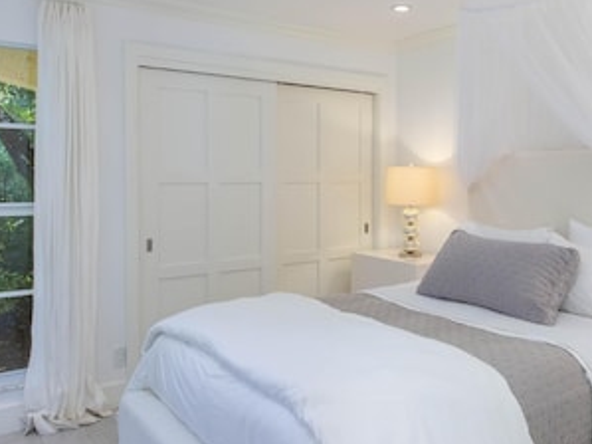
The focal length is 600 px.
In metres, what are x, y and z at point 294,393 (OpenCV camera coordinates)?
(0.00, 0.49, 1.76)

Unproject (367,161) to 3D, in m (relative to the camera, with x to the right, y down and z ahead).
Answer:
(0.57, -0.47, 4.70)

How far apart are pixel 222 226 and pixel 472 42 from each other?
2013mm

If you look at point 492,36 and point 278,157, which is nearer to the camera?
point 492,36

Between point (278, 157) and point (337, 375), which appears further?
point (278, 157)

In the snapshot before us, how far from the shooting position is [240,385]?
6.72ft

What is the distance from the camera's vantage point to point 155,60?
12.4 ft

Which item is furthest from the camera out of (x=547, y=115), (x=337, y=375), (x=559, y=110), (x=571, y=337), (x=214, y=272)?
(x=214, y=272)

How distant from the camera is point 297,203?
14.6 ft

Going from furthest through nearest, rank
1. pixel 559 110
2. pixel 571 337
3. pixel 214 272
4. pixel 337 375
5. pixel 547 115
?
pixel 214 272 → pixel 547 115 → pixel 559 110 → pixel 571 337 → pixel 337 375

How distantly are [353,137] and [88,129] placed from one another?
6.25 ft

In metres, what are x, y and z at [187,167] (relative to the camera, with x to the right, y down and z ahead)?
(-0.66, -0.35, 3.98)

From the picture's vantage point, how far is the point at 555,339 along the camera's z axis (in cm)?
223

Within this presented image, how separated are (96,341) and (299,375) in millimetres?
2177

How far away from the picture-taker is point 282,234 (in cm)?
439

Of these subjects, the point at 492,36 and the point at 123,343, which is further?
the point at 123,343

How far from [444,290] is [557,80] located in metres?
1.15

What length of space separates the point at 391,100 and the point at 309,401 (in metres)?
3.41

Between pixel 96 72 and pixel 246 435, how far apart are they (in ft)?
8.07

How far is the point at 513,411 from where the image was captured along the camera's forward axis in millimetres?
1753

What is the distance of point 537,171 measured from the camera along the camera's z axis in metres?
3.34

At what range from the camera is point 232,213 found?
163 inches

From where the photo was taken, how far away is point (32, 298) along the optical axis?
3615 millimetres
